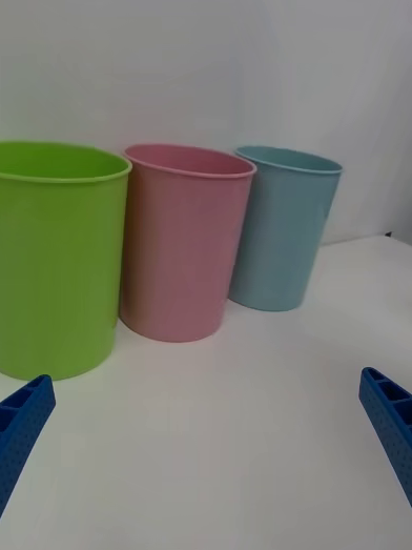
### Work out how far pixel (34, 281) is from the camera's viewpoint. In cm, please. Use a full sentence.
Pixel (34, 281) is at a depth of 40.0 centimetres.

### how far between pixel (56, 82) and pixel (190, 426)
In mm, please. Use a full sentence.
From pixel (56, 82) to pixel (190, 426) it is 417 millimetres.

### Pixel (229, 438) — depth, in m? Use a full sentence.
Measured from the camera, pixel (229, 438) is 0.410 metres away.

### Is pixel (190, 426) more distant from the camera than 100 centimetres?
no

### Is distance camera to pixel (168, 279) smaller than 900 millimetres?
yes

